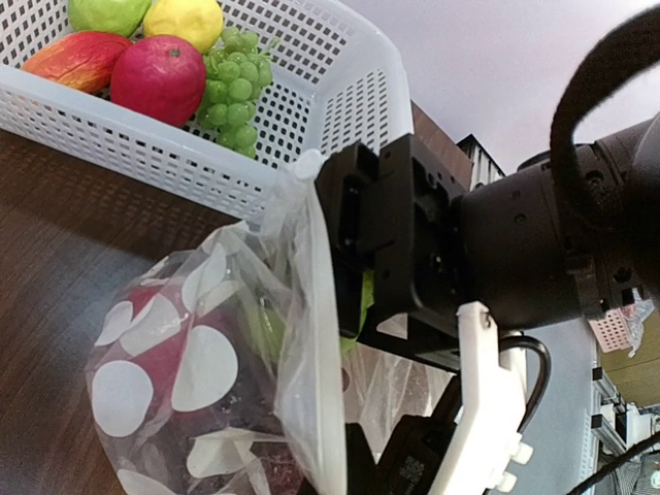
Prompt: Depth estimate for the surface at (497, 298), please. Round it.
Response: 4 inches

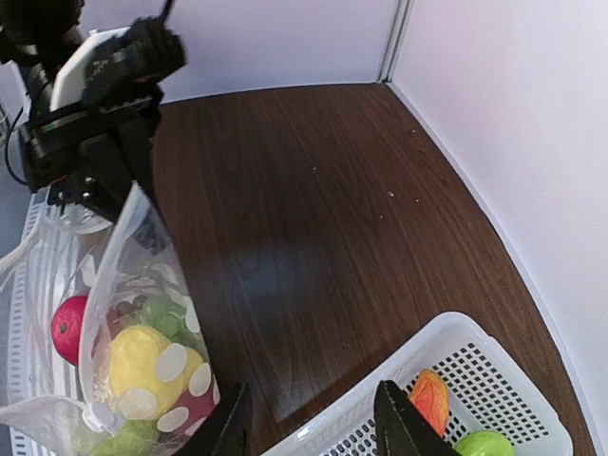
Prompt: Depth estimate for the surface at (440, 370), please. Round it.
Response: 14 inches

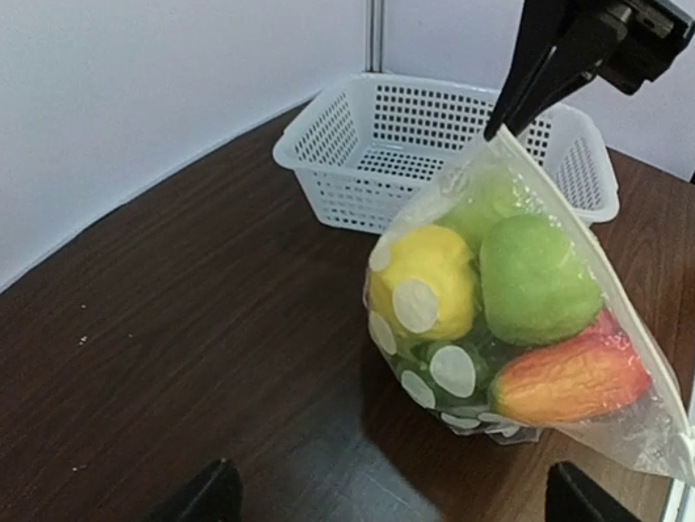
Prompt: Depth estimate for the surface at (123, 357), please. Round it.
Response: 15 inches

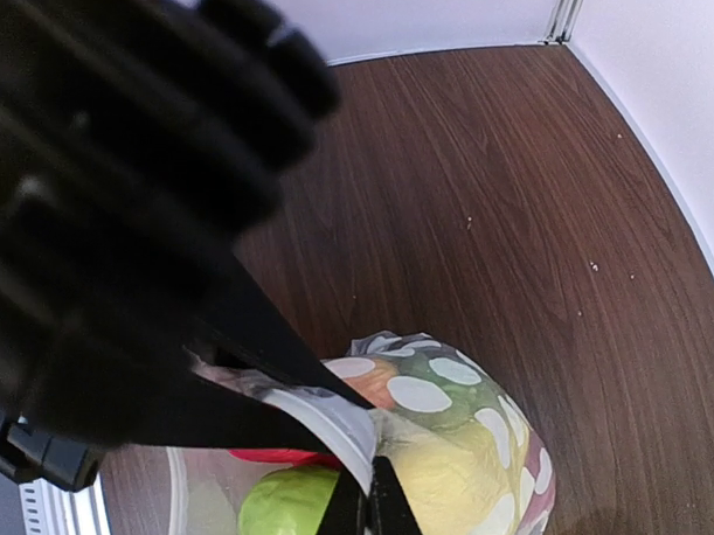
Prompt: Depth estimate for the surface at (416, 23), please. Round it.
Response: 20 inches

